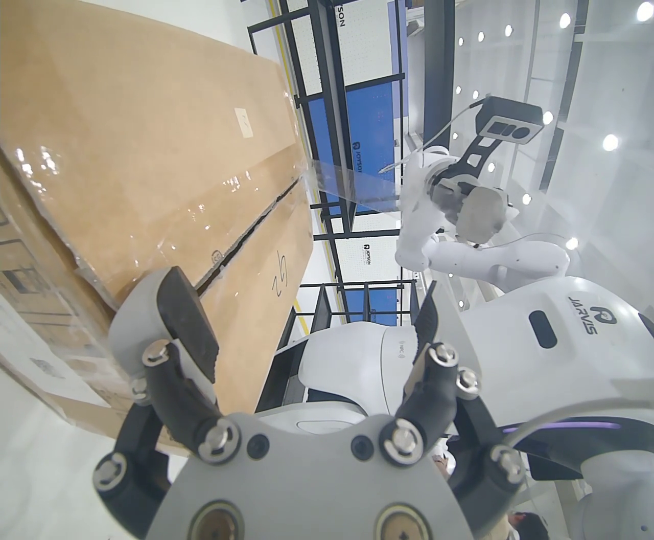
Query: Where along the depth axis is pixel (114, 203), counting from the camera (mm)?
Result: about 88 mm
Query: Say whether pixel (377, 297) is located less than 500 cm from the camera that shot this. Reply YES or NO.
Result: YES
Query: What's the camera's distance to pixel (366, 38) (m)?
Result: about 2.071 m
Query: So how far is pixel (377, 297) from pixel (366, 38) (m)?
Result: about 2.806 m
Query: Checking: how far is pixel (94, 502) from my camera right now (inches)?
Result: about 7.6 in
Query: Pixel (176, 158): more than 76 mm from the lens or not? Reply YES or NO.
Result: YES
